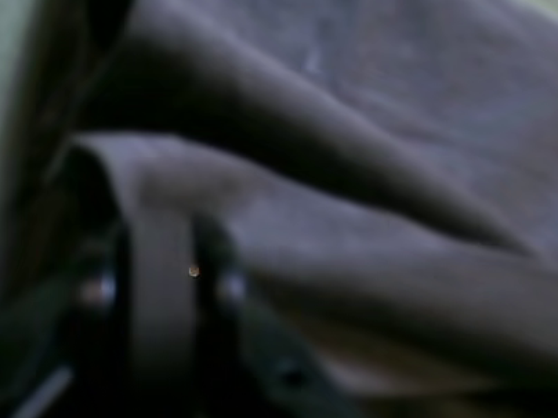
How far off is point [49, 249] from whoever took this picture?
15.4 centimeters
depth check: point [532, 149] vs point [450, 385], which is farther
point [532, 149]
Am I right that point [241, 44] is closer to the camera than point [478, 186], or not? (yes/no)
yes
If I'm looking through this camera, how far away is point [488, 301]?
18.6 centimeters
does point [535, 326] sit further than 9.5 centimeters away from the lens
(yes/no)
yes
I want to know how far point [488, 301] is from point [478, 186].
3.5 centimeters
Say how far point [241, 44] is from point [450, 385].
9.3 centimeters
